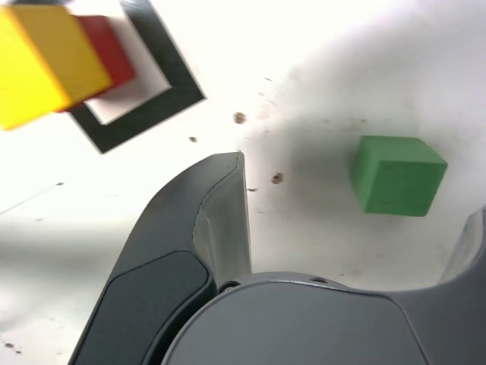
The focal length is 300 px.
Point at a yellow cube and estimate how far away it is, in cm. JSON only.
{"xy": [45, 60], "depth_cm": 12.3}
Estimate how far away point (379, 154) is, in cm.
18.0
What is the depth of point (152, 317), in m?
0.06
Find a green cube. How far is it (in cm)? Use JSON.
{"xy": [397, 173], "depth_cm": 17.8}
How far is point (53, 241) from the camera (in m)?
0.29
